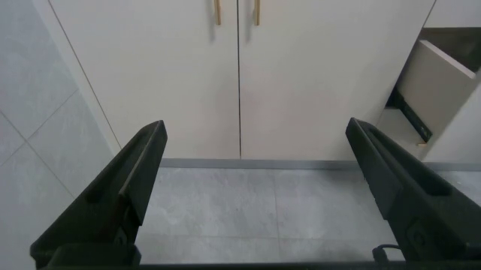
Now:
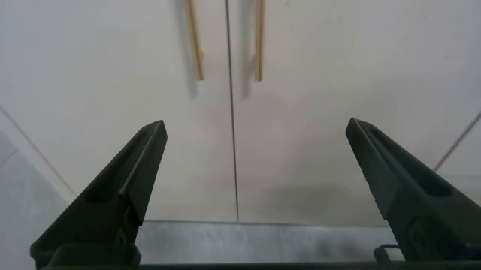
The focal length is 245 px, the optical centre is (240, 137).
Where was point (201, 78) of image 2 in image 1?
[219, 22]
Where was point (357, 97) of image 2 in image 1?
[321, 42]
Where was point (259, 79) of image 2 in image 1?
[257, 24]
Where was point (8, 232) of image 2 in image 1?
[78, 143]
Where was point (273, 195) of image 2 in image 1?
[268, 129]
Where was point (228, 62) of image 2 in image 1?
[237, 14]
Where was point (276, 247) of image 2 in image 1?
[271, 185]
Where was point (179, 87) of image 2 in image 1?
[205, 32]
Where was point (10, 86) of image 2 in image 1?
[97, 30]
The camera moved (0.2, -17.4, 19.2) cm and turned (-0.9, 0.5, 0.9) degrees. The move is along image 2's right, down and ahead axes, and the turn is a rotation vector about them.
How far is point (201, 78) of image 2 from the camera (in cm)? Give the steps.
Match in image 1: (219, 22)
Lens distortion: small
Corrected for the turn = (219, 22) rotated by (0.9, -0.5, -0.9) degrees = (215, 18)
Disparity in y = 18 - 78 = -60 px
Pixels from centre = 18 - 137 = -119 px
Depth = (focal length * move down - pixels from centre * move ahead) / disparity = (245 * (-17.4) - (-119) * 19.2) / (-60) = (-4263 - (-2284.8)) / (-60) = -1978.2 / (-60) = 33.0 cm
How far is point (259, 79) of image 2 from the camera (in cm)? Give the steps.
Match in image 1: (257, 24)
Lens distortion: small
Corrected for the turn = (257, 24) rotated by (0.9, -0.5, -0.9) degrees = (253, 19)
Disparity in y = 19 - 79 = -60 px
Pixels from centre = 19 - 137 = -118 px
Depth = (focal length * move down - pixels from centre * move ahead) / disparity = (245 * (-17.4) - (-118) * 19.2) / (-60) = (-4263 - (-2265.6)) / (-60) = -1997.4 / (-60) = 33.3 cm
